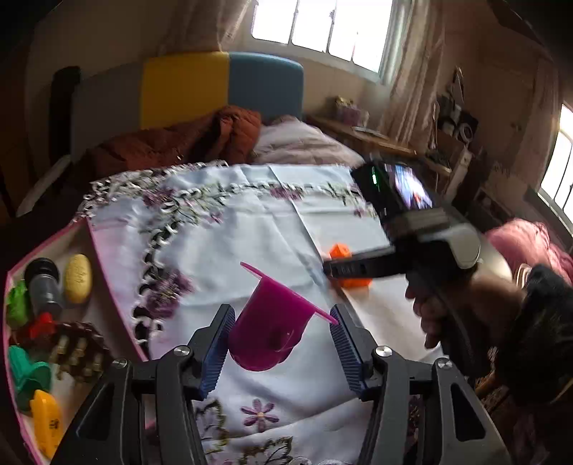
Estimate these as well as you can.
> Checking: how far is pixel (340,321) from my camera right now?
Around 0.097 meters.
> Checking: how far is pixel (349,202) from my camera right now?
Around 0.428 meters.
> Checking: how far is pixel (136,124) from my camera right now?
Around 0.653 meters.
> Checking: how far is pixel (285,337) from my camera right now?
Around 0.092 meters.
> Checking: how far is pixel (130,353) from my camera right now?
Around 0.148 meters.
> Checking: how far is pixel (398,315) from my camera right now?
Around 0.235 meters.
